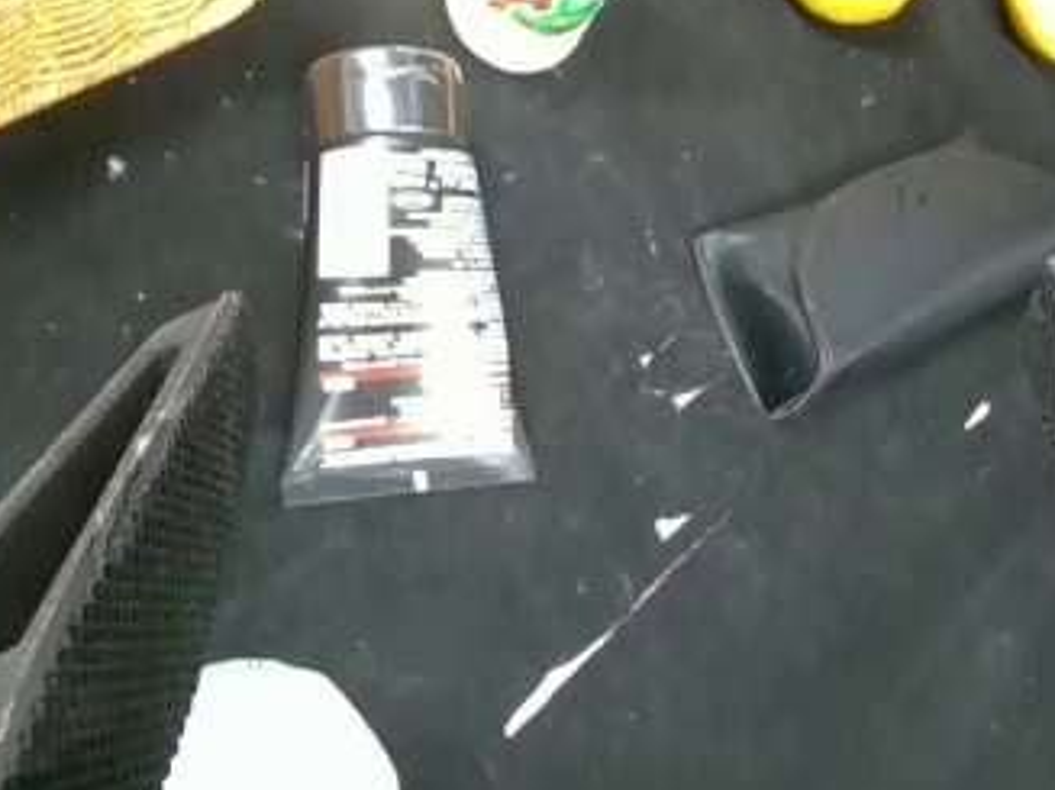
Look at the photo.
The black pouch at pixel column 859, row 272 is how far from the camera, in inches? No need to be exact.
15 in
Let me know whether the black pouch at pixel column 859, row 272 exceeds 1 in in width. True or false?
true
